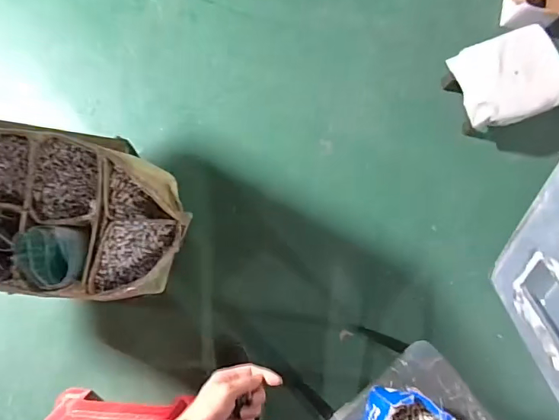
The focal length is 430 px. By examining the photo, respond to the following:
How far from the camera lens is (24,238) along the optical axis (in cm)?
72.6

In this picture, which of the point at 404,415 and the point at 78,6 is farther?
the point at 78,6

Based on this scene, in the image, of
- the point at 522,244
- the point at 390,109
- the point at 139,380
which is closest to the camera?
the point at 522,244

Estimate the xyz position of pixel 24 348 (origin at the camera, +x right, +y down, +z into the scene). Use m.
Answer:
(-0.679, 0.370, 1.123)

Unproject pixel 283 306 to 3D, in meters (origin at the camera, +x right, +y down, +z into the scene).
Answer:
(0.012, 0.284, 1.260)

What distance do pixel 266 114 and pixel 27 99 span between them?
66.5cm

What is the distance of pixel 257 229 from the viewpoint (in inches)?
49.91

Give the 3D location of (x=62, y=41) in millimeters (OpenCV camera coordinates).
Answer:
(-638, -491, 1310)

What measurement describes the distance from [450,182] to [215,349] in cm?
82.9

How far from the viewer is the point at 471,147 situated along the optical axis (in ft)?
4.124

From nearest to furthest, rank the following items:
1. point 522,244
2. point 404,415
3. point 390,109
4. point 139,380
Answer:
point 522,244 → point 404,415 → point 139,380 → point 390,109

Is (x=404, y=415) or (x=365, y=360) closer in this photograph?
(x=404, y=415)

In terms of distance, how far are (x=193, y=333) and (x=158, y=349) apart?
107 millimetres

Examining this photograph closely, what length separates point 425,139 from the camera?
1.301m

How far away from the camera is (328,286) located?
49.59 inches

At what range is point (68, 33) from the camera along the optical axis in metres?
1.325

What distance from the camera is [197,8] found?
1353mm

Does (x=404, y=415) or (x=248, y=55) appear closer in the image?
(x=404, y=415)

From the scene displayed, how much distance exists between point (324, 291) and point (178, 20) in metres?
0.918

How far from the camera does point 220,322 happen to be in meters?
1.217

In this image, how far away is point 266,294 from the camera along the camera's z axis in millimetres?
1263

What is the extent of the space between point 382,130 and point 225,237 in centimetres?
56.0

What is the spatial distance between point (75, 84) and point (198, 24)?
0.401m
